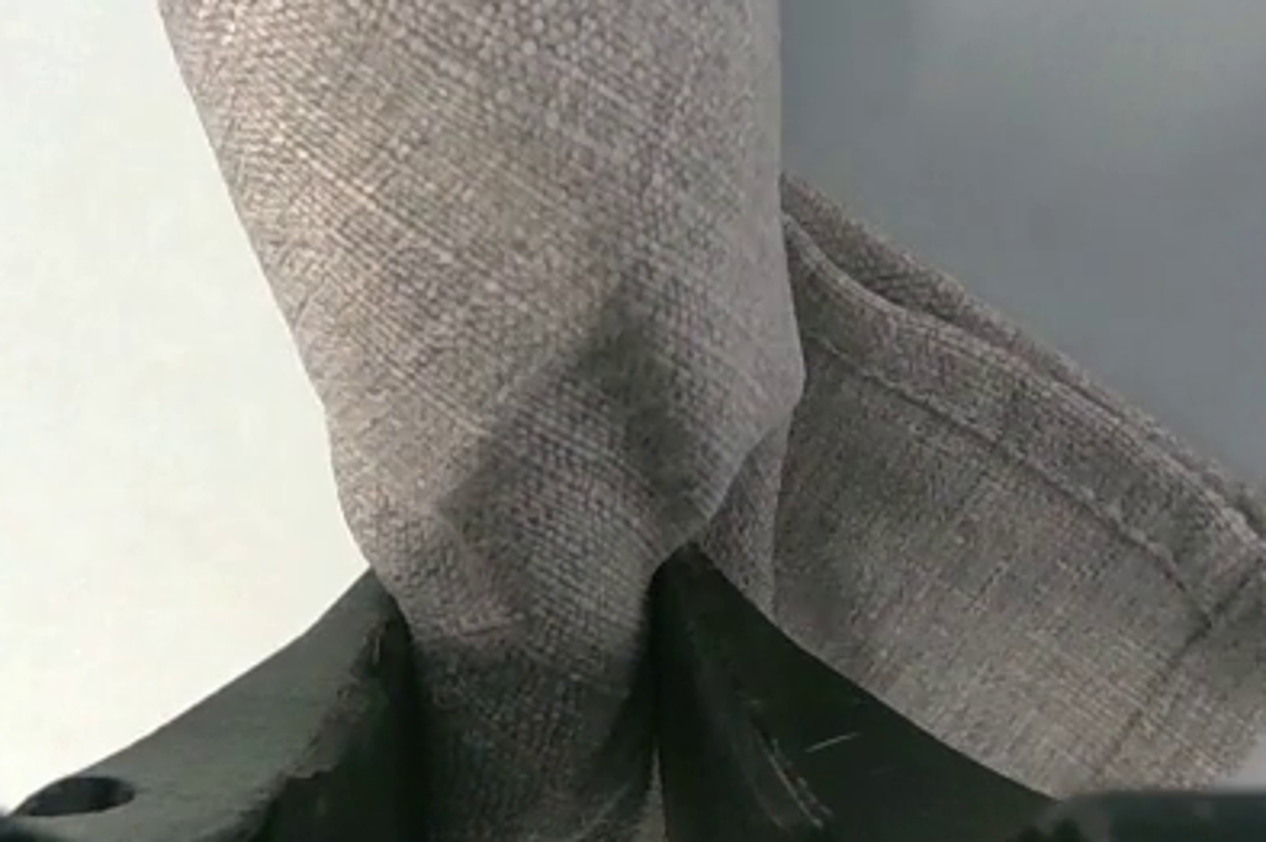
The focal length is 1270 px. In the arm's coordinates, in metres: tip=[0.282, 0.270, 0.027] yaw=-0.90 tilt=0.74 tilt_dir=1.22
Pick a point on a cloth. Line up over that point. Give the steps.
Cloth: at (483, 117)
Where the gripper would land: (610, 488)
Offset right in the image ≈ 0.013 m, after correcting for the viewing angle (in raw pixels, the point is left of the landing spot)
Offset up in the image ≈ 0.051 m
Image right, in the arm's axes = (cos(yaw), sin(yaw)) = (cos(-0.90), sin(-0.90)) = (0.622, -0.783)
Image up, in the arm's axes = (-sin(yaw), cos(yaw)) = (0.783, 0.622)
Move = offset right × image right + offset up × image up = 0.013 × (0.622, -0.783) + 0.051 × (0.783, 0.622) = (0.048, 0.022) m
New position = tip + move = (0.282, 0.270) + (0.048, 0.022) = (0.330, 0.292) m
Length of the move = √(0.048² + 0.022²) = 0.053 m
Lined up before moving (within 0.02 m)? 0.053 ≥ 0.02, so no
